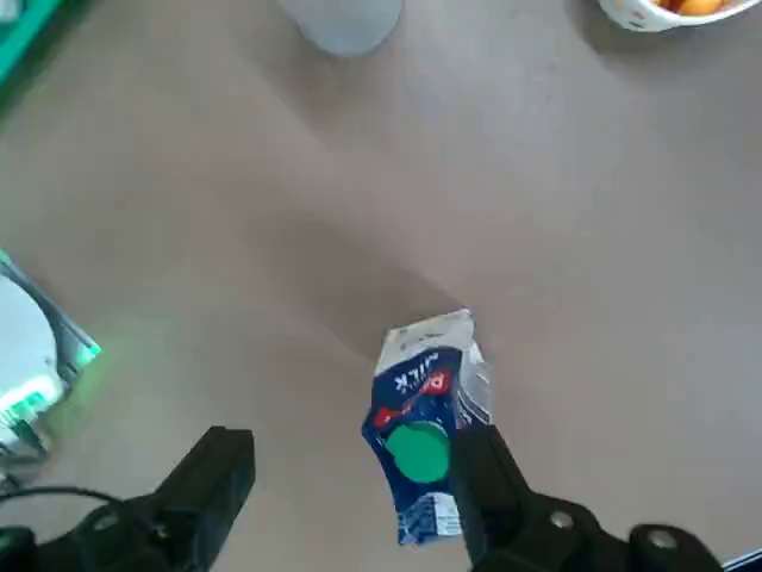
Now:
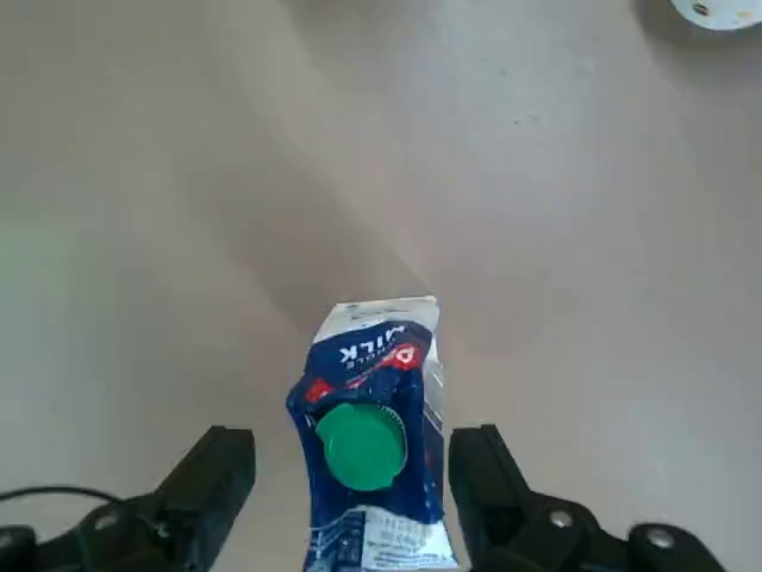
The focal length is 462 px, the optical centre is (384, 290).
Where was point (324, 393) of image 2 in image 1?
[387, 418]
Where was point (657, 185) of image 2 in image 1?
[642, 172]
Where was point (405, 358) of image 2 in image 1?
[437, 384]
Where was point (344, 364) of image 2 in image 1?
[399, 390]
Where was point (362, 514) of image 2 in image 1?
[431, 498]
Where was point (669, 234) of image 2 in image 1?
[663, 211]
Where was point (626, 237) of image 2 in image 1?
[624, 222]
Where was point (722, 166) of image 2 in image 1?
[698, 142]
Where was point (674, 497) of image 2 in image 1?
[722, 435]
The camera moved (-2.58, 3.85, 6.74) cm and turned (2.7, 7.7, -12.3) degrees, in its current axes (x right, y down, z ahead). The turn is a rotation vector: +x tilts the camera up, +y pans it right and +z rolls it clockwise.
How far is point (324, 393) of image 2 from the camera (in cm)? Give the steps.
Same point in image 1: (387, 418)
Lens distortion: small
With the camera's turn undone = (387, 418) rotated by (-2.7, -7.7, 12.3) degrees = (294, 434)
Parallax in y = 434 - 393 = 41 px
Pixels from centre = 434 - 290 = 144 px
Depth = (focal length * move down - pixels from centre * move ahead) / parallax = (462 * 3.85 - 144 * 6.74) / 41 = (1778.7 - 970.56) / 41 = 808.14 / 41 = 19.7 cm
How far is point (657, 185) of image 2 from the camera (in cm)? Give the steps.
Same point in image 1: (642, 172)
Lens distortion: small
With the camera's turn undone = (642, 172) rotated by (-2.7, -7.7, 12.3) degrees = (580, 249)
Parallax in x = 580 - 657 = -77 px
Pixels from centre = 580 - 384 = 196 px
Depth = (focal length * move right - pixels from centre * move ahead) / parallax = (462 * (-2.58) - 196 * 6.74) / (-77) = (-1191.96 - 1321.04) / (-77) = -2513 / (-77) = 32.6 cm
